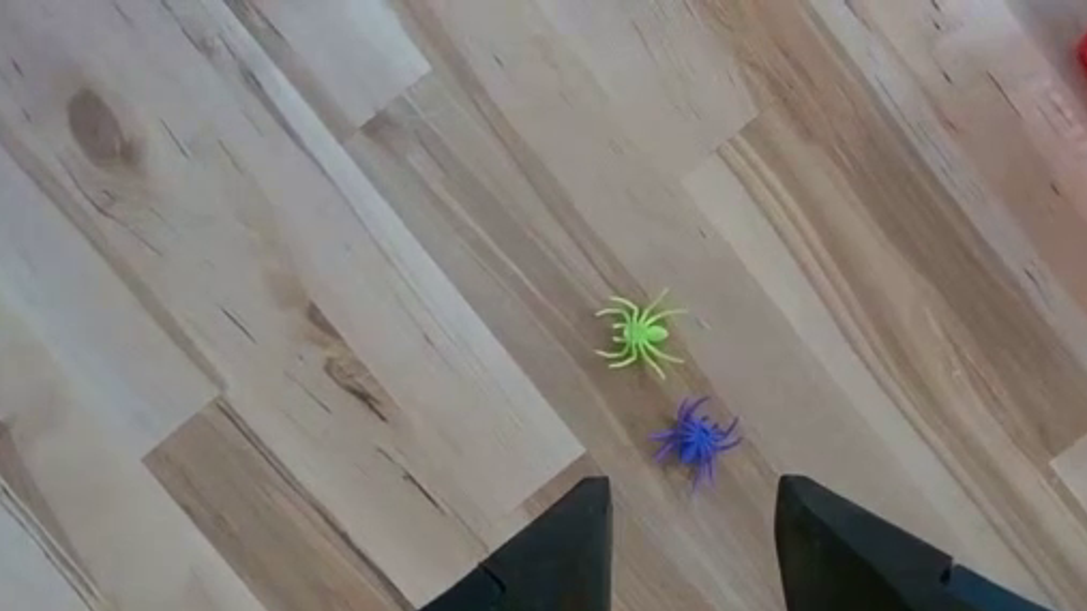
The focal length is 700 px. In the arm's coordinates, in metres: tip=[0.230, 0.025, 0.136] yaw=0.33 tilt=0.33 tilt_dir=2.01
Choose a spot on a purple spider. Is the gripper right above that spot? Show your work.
Purple spider: at (693, 438)
Where the gripper would land: (682, 423)
Gap right in the picture ≈ 0.004 m
Gap up in the picture ≈ -0.006 m
Picture right, in the arm's axes = (cos(yaw), sin(yaw)) = (cos(0.33), sin(0.33)) = (0.946, 0.324)
Picture up, in the arm's axes = (-sin(yaw), cos(yaw)) = (-0.324, 0.946)
Move = gap right · picture right + gap up · picture up = 0.004 · (0.946, 0.324) + (-0.006) · (-0.324, 0.946) = (0.006, -0.004) m
Goal = tip + move = (0.230, 0.025) + (0.006, -0.004) = (0.236, 0.021) m
Length of the move = √(0.006² + (-0.004)²) = 0.007 m
Lined up (within 0.02 m)? 0.007 < 0.02, so yes
